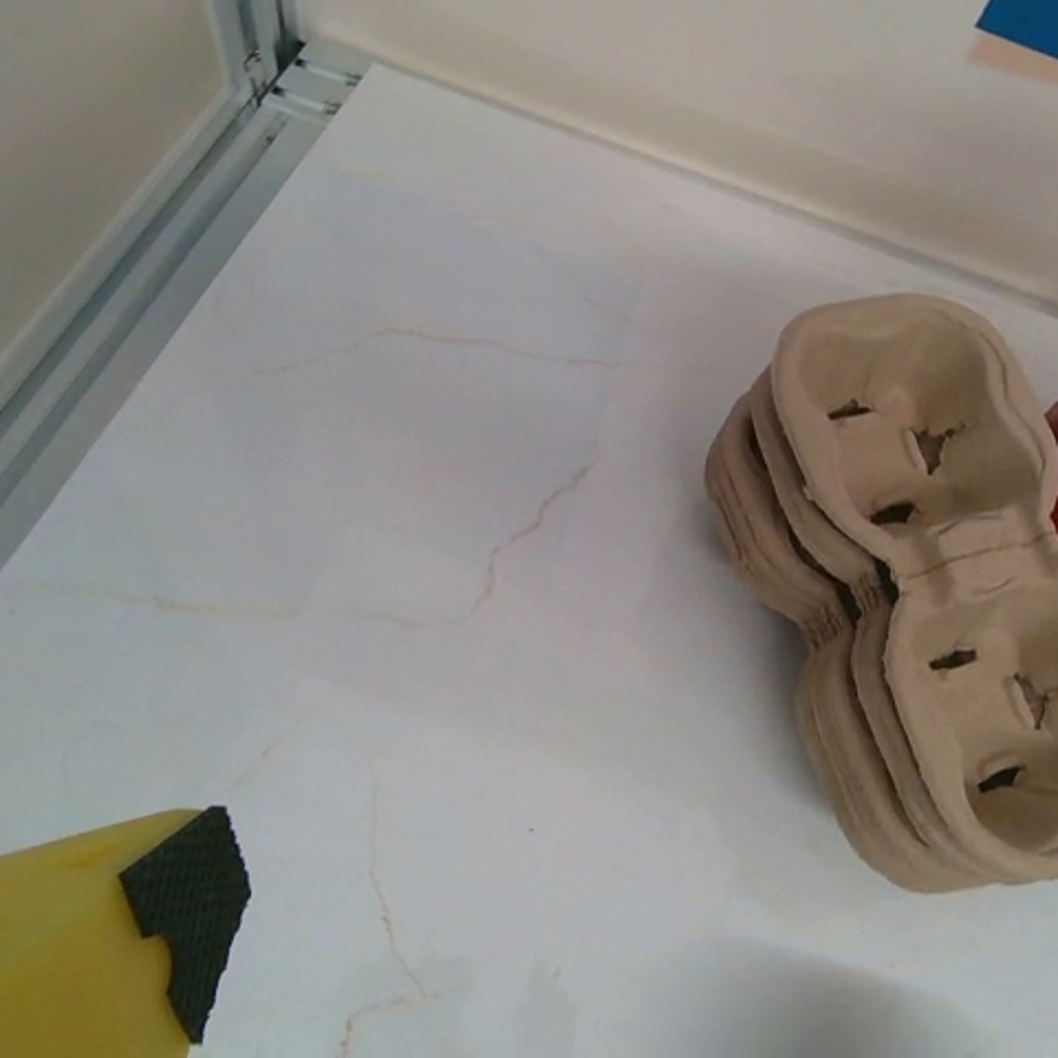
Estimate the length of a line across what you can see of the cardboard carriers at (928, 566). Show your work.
True size ≈ 21.1 cm
Opposite edges: (822, 307), (1057, 878)
Size in pixels = √((1057 − 822)² + (878 − 307)²) = 617 px
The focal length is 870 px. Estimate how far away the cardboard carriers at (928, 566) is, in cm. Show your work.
Distance = focal length × true size / size in pixels = 870 × 21.1 / 617 = 29.8 cm
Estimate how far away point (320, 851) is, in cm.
32.0
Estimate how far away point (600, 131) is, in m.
0.544
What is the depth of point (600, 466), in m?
0.422
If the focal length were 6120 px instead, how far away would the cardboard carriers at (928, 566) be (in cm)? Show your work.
Distance = focal length × true size / size in pixels = 6120 × 21.1 / 617 = 209.3 cm
